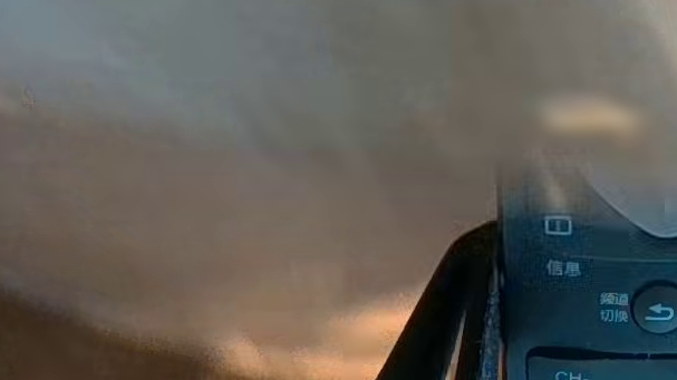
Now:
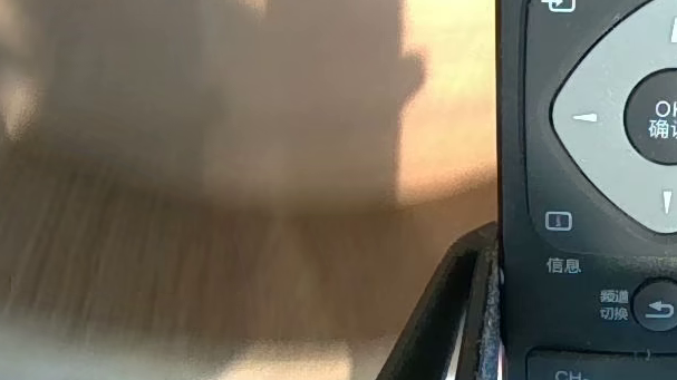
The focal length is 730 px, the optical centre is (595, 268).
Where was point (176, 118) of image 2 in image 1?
[160, 274]
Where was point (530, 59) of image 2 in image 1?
moved
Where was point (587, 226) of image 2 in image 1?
moved
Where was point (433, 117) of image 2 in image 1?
hidden
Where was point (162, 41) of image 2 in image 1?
[148, 176]
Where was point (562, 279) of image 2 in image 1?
moved
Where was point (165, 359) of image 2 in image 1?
out of view
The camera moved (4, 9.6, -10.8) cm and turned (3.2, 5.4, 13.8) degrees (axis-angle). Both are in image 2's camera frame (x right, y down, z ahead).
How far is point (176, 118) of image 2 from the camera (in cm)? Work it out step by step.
Match in image 1: (160, 274)
Lens distortion: small
With the camera's turn undone = (160, 274) rotated by (-3.2, -5.4, -13.8) degrees = (79, 436)
Parallax in y = 436 - 118 = 318 px
Pixels from centre = 436 - 268 = 168 px
Depth = (focal length × move down - pixels from centre × move ahead) / parallax = (730 × 9.6 - 168 × (-10.8)) / 318 = (7008 - (-1814.4)) / 318 = 8822.4 / 318 = 27.7 cm
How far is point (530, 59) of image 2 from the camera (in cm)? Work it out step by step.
Match in image 1: it moved, so can't triangulate
Depth ≈ 10.0 cm
